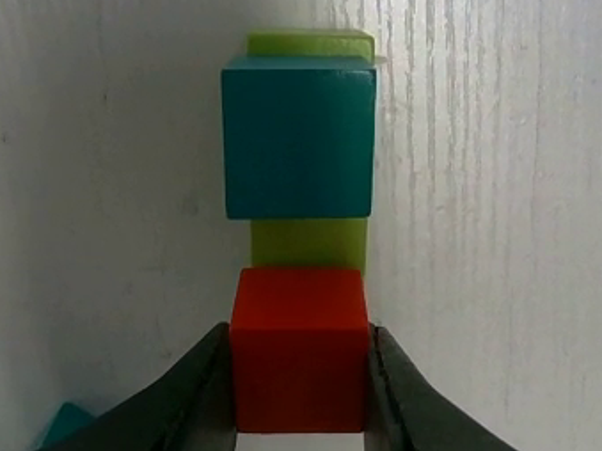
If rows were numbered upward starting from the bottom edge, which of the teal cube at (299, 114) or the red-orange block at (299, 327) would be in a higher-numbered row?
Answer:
the teal cube
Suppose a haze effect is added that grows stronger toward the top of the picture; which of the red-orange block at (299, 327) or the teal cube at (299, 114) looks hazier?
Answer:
the teal cube
